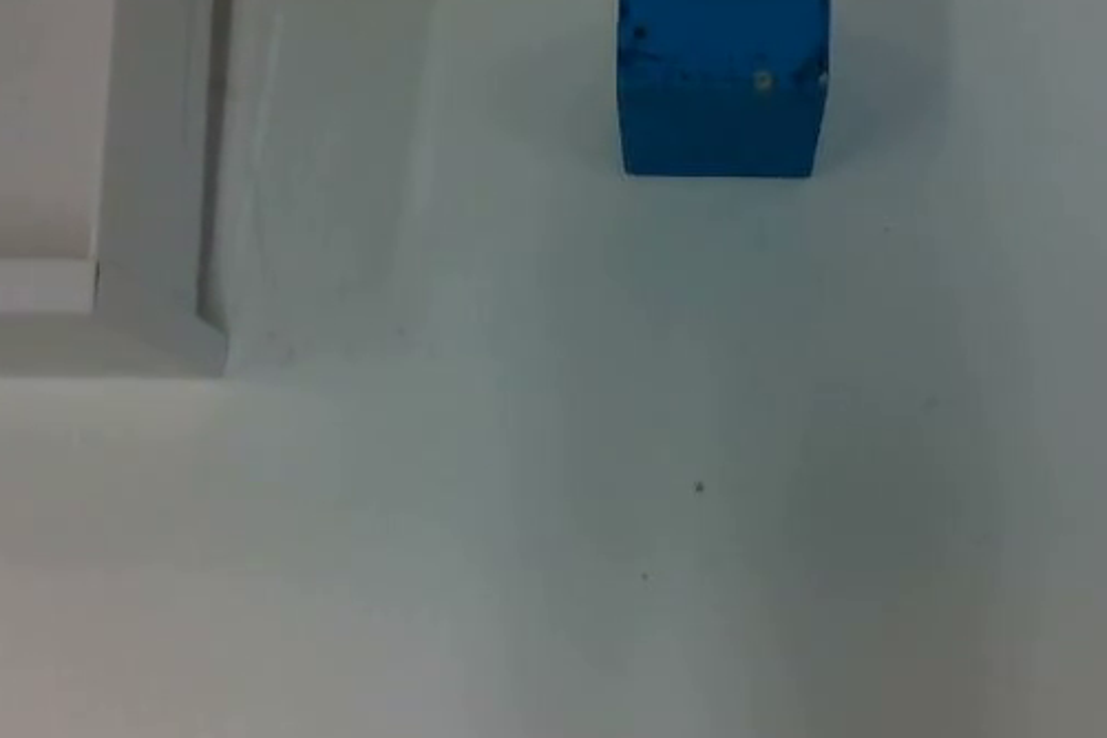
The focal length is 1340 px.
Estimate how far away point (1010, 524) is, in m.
0.347
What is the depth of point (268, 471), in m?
0.353
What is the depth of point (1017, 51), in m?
0.374
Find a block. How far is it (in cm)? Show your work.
Position in the image: (723, 58)
Edge pixels: (617, 56), (829, 56)
Apparent size = 829 - 617 = 212 px
Real size ≈ 5.0 cm
Distance from the camera = focal length * real size / apparent size = 1340 * 5.0 / 212 = 31.6 cm
